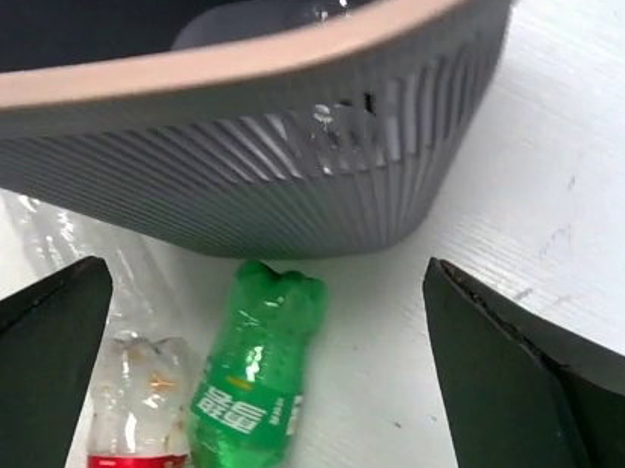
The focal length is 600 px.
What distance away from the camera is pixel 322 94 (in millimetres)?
121

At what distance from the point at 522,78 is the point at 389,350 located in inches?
8.05

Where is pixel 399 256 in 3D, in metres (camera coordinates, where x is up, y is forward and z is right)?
(-0.014, 0.387, 0.056)

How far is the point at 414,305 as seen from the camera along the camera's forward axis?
38.0 centimetres

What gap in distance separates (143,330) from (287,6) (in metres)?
0.26

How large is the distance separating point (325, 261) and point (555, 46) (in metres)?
0.22

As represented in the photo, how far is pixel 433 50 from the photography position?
0.12 meters

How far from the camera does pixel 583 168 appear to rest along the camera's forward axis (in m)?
0.38

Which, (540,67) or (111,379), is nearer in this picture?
(111,379)

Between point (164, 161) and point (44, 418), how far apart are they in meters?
0.09

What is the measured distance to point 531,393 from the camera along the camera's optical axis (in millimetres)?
88

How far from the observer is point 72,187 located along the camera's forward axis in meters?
0.22

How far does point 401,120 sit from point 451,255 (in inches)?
9.18

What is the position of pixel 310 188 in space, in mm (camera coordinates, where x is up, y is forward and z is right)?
(16, 211, -1)

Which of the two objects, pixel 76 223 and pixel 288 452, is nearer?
pixel 288 452

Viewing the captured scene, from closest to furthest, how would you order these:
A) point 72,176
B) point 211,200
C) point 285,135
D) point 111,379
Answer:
1. point 285,135
2. point 72,176
3. point 211,200
4. point 111,379

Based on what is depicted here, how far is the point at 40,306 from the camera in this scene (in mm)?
110

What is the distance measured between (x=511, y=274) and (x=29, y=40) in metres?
0.30

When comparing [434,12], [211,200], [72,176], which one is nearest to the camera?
[434,12]

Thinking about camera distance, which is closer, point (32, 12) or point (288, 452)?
point (32, 12)

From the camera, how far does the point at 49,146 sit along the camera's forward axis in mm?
163

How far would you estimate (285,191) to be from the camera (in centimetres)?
21.2

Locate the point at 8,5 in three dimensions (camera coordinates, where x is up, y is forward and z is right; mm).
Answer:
(110, 273, -146)
